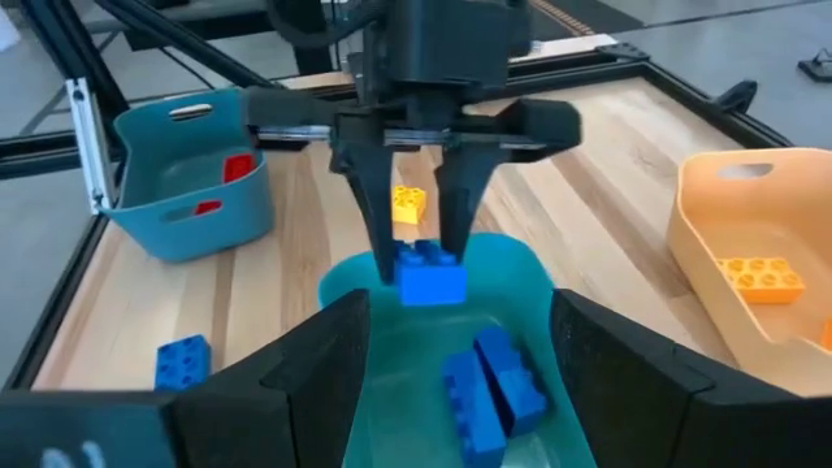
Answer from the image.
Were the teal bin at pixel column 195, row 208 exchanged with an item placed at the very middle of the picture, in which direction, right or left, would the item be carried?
Left

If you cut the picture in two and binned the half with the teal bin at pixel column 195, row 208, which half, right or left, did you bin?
Left

